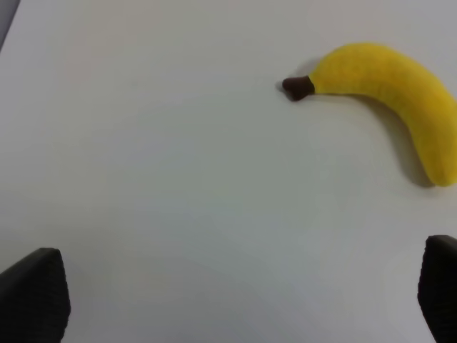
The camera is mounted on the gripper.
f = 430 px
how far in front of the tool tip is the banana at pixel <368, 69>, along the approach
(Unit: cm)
Only counting the approach direction, the banana at pixel <368, 69> is forward of the fingertip plane by 31.3 cm.
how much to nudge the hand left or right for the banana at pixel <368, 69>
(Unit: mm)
The off-center distance of the banana at pixel <368, 69> from the gripper centerline is 129 mm right.
